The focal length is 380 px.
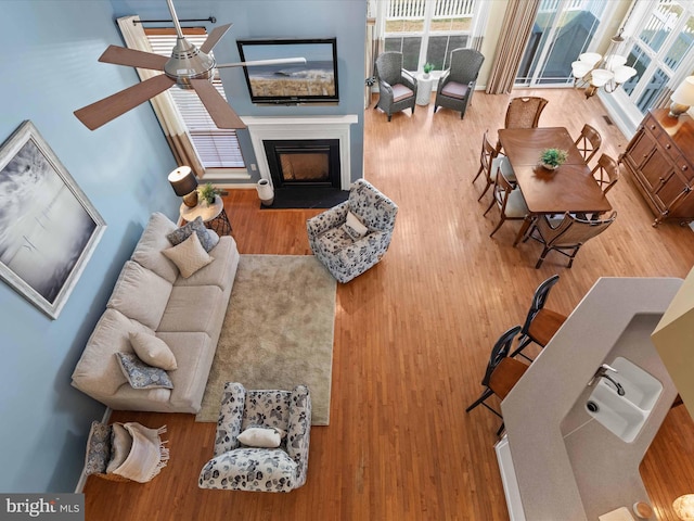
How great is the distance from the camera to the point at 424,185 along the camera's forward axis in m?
5.70

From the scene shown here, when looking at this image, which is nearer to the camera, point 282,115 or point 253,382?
point 253,382

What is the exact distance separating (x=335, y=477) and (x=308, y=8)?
4477 millimetres

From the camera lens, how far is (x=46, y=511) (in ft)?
9.42

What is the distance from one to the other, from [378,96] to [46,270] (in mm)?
6102

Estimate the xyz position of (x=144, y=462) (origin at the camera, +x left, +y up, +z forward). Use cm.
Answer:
(173, -173, 323)

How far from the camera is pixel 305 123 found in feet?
15.5

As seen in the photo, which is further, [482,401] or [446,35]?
[446,35]

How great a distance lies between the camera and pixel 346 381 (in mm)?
3850

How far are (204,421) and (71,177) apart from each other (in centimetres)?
255

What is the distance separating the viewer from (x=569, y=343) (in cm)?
285

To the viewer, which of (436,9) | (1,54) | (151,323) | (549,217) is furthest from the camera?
(436,9)

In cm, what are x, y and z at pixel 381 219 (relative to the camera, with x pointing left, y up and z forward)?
(-39, 47, 434)

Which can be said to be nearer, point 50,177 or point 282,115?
point 50,177

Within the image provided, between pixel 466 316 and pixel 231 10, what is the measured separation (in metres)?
4.07

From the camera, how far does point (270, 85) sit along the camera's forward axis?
4.42 metres

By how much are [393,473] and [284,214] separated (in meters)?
3.54

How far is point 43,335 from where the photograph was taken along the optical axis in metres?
3.06

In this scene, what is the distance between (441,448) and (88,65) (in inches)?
193

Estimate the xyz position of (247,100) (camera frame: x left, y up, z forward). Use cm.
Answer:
(121, 195, 461)

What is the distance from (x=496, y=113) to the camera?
686cm

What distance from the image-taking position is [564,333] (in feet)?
9.59

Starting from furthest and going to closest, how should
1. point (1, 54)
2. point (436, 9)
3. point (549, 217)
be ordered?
point (436, 9), point (549, 217), point (1, 54)
